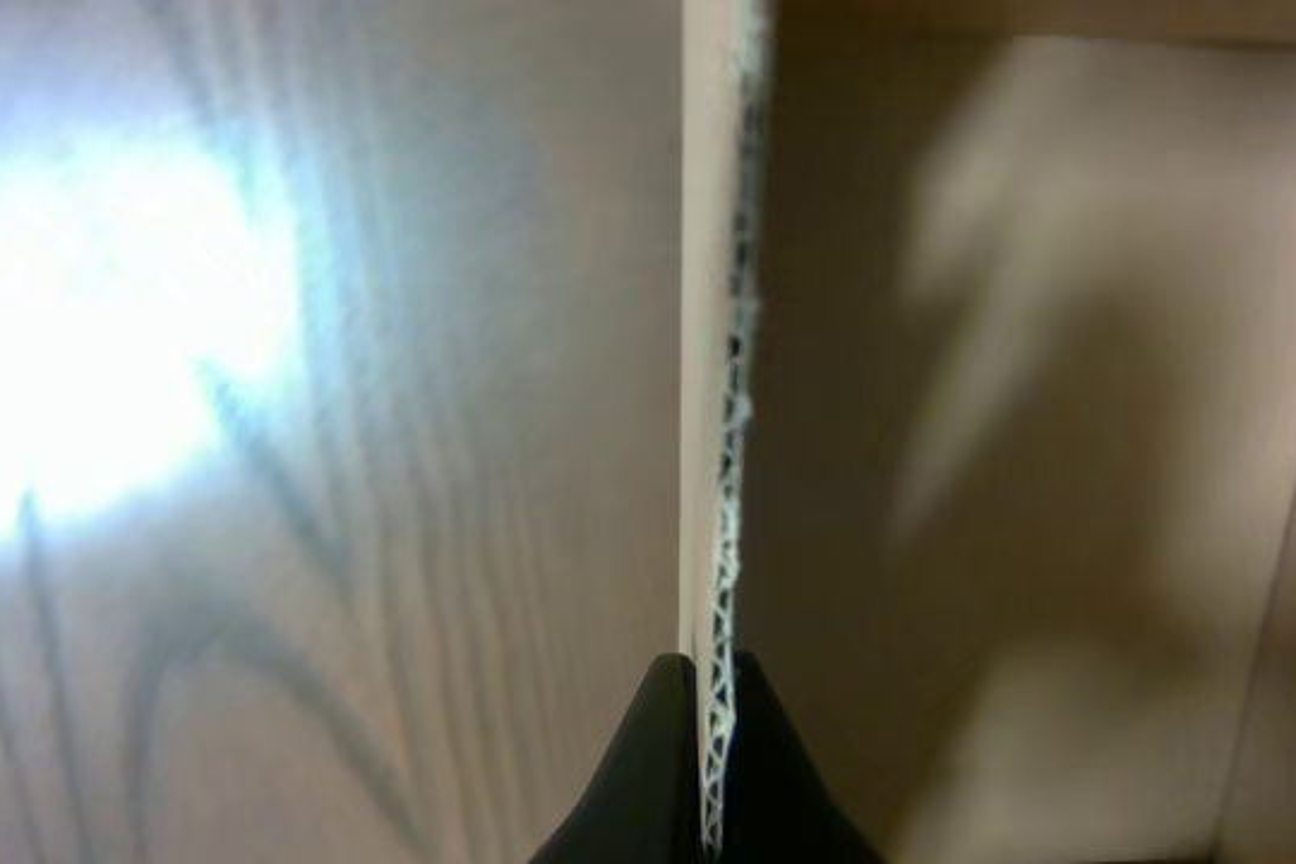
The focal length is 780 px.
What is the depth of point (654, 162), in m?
0.208
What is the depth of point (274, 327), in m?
0.199
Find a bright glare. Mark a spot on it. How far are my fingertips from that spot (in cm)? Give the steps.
Where the fingertips would meet: at (697, 714), depth ~ 9.5 cm
Bright glare: at (116, 272), depth ~ 19.1 cm
Ahead = object depth - fingertip depth = 19.1 - 9.5 = 9.6 cm
Right of the fingertips ~ -14.4 cm
Down from the fingertips ~ -7.4 cm
Distance = sqrt(ahead**2 + right**2 + down**2) = sqrt(9.6**2 + (-14.4)**2 + (-7.4)**2) = 18.8 cm
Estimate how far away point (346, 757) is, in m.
0.219
